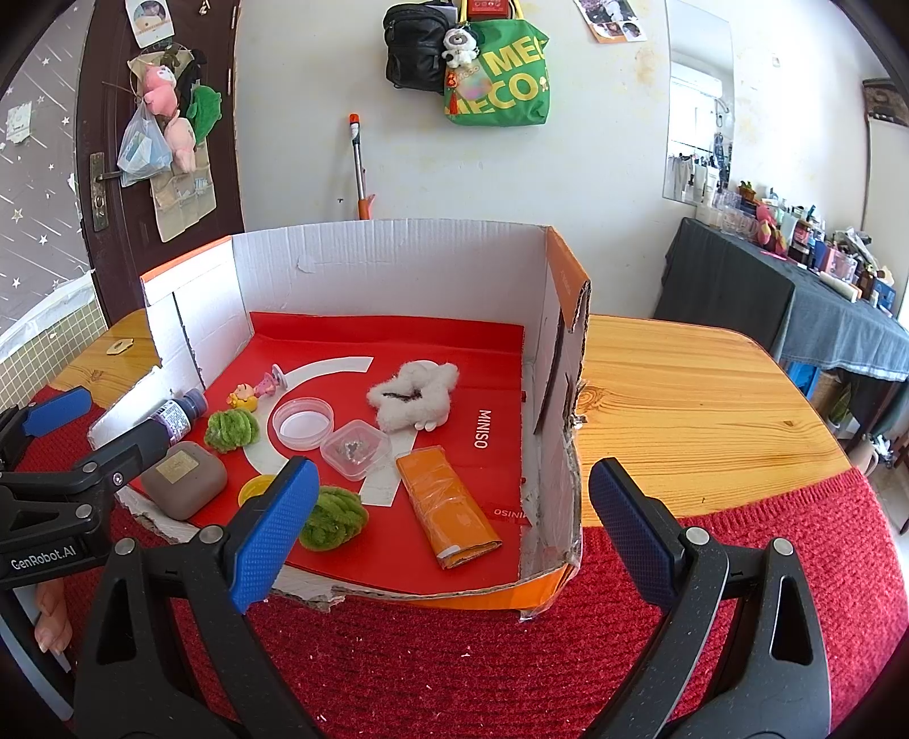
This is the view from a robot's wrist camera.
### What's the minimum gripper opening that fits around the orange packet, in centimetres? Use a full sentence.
A grasp on the orange packet requires a jaw opening of about 2.6 cm.

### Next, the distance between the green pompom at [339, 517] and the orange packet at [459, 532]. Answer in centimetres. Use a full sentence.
The 3D distance between the green pompom at [339, 517] and the orange packet at [459, 532] comes to 5.0 cm.

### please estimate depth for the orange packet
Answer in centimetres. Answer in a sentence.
The distance from the camera to the orange packet comes out to 13.6 cm.

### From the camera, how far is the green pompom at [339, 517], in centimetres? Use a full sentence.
The z-distance from the camera to the green pompom at [339, 517] is 12.3 cm.

